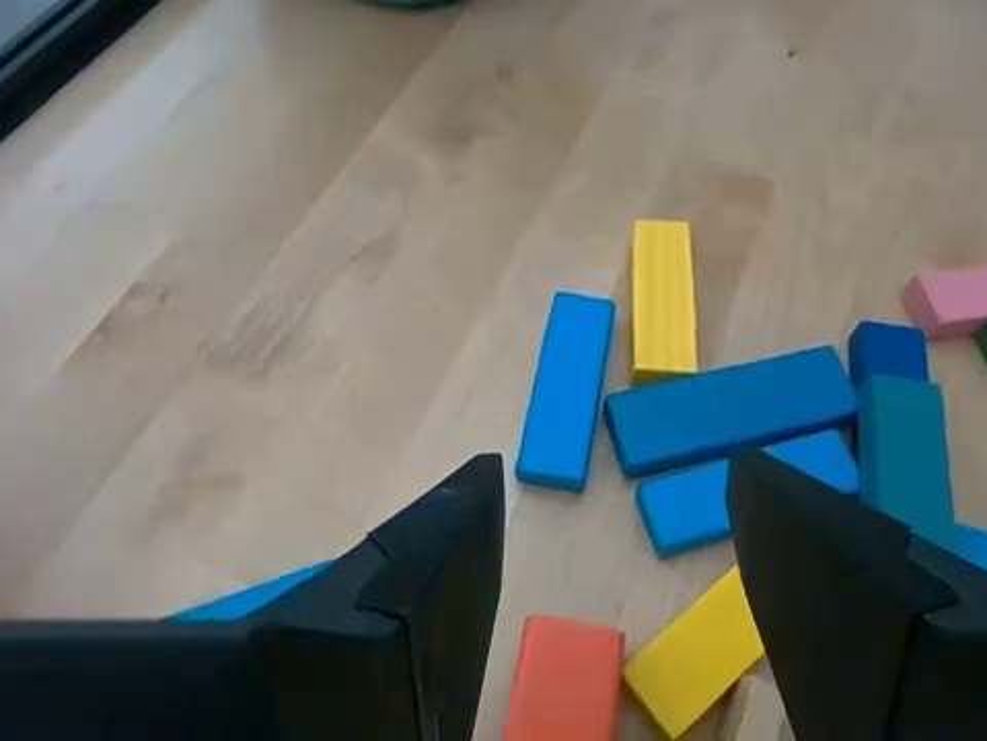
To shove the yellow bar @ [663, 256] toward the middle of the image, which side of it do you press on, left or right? right
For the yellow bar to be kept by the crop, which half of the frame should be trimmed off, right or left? left
